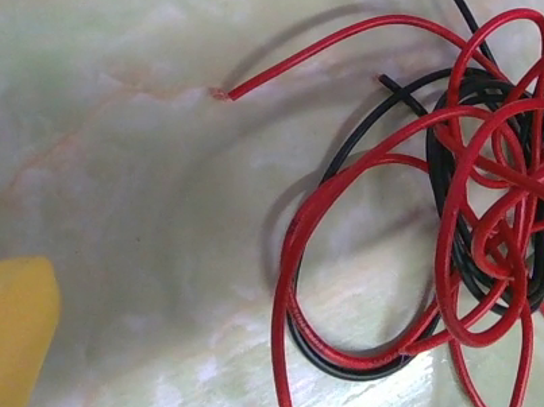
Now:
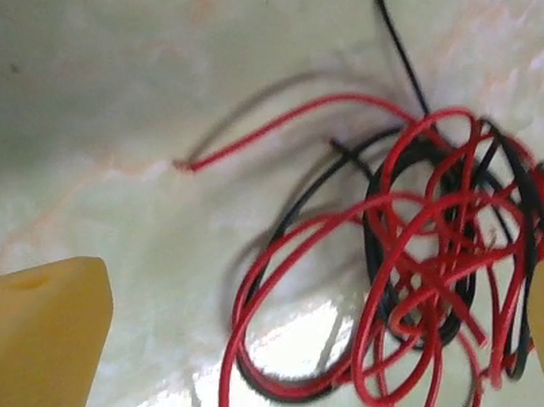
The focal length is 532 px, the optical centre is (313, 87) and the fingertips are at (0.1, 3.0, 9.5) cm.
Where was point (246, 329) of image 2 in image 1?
[297, 285]
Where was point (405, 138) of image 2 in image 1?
[470, 48]
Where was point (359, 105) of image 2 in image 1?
[410, 37]
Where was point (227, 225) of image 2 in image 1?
[269, 164]
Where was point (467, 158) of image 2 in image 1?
[542, 80]
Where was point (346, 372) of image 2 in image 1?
[417, 340]
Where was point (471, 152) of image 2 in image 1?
out of view
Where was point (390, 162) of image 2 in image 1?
[456, 78]
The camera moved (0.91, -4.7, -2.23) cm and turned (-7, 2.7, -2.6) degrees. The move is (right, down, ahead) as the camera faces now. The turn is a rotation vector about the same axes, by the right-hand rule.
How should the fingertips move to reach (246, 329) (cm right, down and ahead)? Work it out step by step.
In image 1: (297, 285)
Lens distortion: small
With the camera's turn undone = (297, 285) rotated by (7, -2.7, 2.6) degrees = (266, 213)
Parallax in y = 213 - 329 = -116 px
Pixels from centre = 213 - 87 = 126 px
Depth = (focal length * move down - pixels from centre * move ahead) / parallax = (532 * (-4.7) - 126 * (-2.23)) / (-116) = (-2500.4 - (-280.98)) / (-116) = -2219.42 / (-116) = 19.1 cm
Right of the camera = (x - centre x) * depth / focal length = (246 - 313) * 19.1 / 532 = -2.4 cm
Down from the camera = (y - centre y) * depth / focal length = (329 - 87) * 19.1 / 532 = 8.7 cm
From the fingertips = (right, down, depth) - fingertips = (-2.4, 8.7, 19.1) - (0.1, 3.0, 9.5) = (-2.5, 5.7, 9.6) cm
Is that point where the fingertips would close? no
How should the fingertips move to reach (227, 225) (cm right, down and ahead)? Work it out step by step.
In image 1: (269, 164)
Lens distortion: small
With the camera's turn undone = (269, 164) rotated by (7, -2.7, 2.6) degrees = (242, 96)
Parallax in y = 96 - 225 = -129 px
Pixels from centre = 96 - 87 = 9 px
Depth = (focal length * move down - pixels from centre * move ahead) / parallax = (532 * (-4.7) - 9 * (-2.23)) / (-129) = (-2500.4 - (-20.07)) / (-129) = -2480.33 / (-129) = 19.2 cm
Right of the camera = (x - centre x) * depth / focal length = (227 - 313) * 19.2 / 532 = -3.1 cm
Down from the camera = (y - centre y) * depth / focal length = (225 - 87) * 19.2 / 532 = 5.0 cm
From the fingertips = (right, down, depth) - fingertips = (-3.1, 5.0, 19.2) - (0.1, 3.0, 9.5) = (-3.2, 2.0, 9.7) cm
Is that point where the fingertips would close? no
